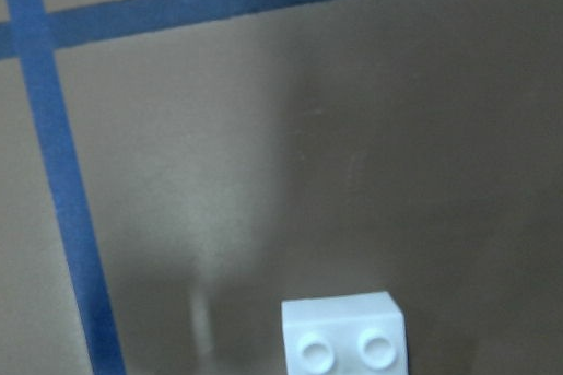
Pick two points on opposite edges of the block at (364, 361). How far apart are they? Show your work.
True span ≈ 3.3 cm
Endpoints: (287, 368), (406, 358)
Span in pixels = √((406 − 287)² + (368 − 358)²) = 119 px
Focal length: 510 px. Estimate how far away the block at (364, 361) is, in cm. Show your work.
Distance = focal length × true span / span in pixels = 510 × 3.3 / 119 = 14.1 cm
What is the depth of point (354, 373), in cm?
14.0
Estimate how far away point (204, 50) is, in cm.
14.5
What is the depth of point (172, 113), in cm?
14.7
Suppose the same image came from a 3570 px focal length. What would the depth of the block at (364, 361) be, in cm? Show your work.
Distance = focal length × true span / span in pixels = 3570 × 3.3 / 119 = 99.0 cm
